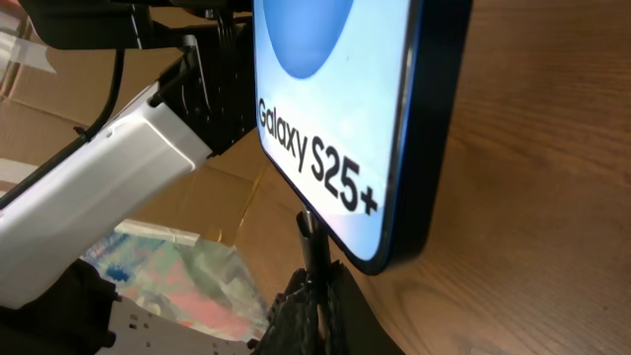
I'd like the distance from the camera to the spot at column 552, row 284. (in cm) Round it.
roughly 31 cm
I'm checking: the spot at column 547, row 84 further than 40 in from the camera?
no
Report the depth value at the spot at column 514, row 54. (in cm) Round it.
roughly 42 cm
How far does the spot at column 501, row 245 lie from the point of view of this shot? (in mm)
roughly 358 mm
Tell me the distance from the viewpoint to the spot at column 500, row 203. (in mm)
roughly 373 mm
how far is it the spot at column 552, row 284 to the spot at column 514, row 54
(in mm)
roughly 290 mm
